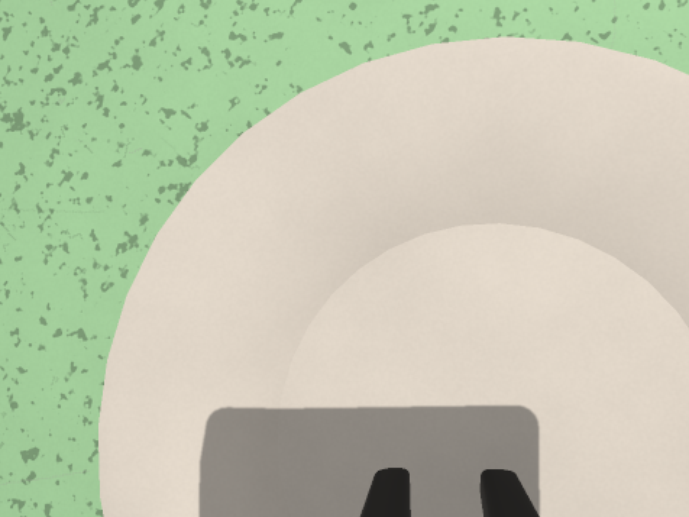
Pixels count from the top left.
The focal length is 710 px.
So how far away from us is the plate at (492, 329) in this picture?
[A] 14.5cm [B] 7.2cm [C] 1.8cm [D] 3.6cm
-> A
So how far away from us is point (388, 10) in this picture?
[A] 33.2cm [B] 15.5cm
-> B
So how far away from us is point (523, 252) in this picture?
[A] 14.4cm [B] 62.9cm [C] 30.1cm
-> A
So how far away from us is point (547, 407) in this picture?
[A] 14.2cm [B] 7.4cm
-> A
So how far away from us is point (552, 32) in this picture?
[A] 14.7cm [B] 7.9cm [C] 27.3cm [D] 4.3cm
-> A
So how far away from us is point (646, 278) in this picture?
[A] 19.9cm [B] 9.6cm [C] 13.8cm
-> C
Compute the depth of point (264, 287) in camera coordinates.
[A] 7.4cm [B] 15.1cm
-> B
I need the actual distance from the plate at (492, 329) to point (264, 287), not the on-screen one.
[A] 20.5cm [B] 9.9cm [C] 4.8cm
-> C
